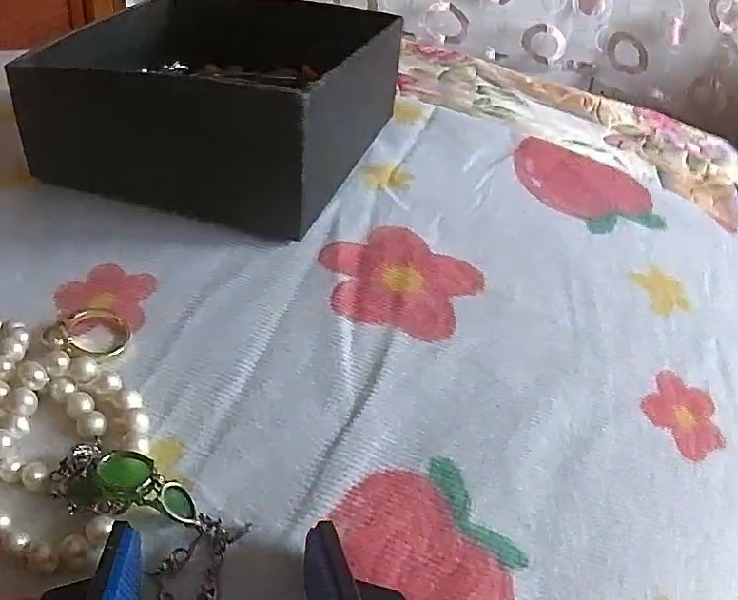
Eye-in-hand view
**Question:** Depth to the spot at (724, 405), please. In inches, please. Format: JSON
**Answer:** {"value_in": 7.2}

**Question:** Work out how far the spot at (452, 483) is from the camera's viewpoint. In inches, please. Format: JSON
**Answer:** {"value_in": 5.7}

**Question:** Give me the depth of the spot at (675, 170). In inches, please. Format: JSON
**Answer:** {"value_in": 39.0}

